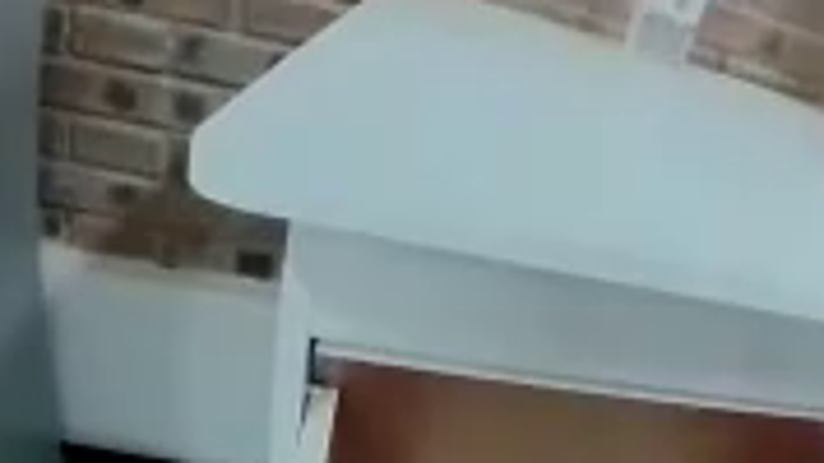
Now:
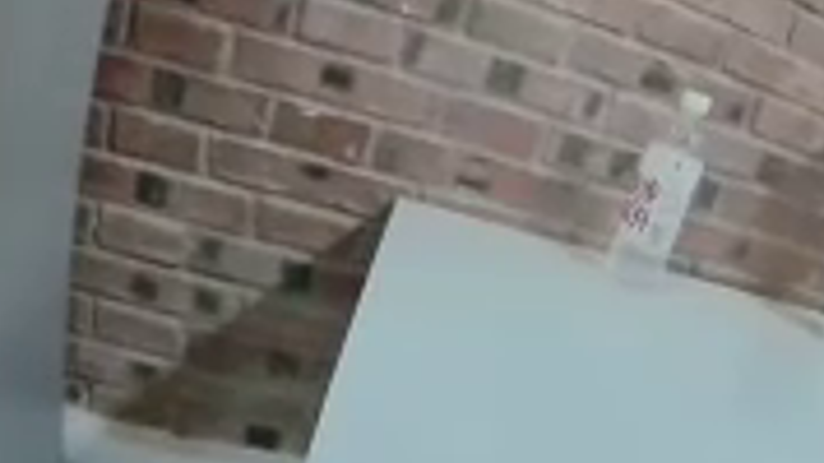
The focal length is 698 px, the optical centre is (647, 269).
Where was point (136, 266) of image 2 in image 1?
[113, 73]
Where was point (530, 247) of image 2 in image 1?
[539, 32]
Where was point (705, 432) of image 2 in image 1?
[754, 157]
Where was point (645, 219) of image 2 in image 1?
out of view
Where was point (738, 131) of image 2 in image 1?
out of view
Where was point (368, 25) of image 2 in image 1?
out of view
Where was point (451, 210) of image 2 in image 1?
out of view
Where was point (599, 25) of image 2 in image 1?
out of view
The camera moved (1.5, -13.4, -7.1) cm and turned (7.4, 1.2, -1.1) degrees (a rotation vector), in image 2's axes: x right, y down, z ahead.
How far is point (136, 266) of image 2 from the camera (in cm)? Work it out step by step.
In image 1: (113, 73)
Lens distortion: too large to triangulate
Estimated depth: about 70.3 cm
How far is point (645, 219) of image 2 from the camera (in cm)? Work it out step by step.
In image 1: out of view, so can't triangulate
Estimated depth: about 72.7 cm
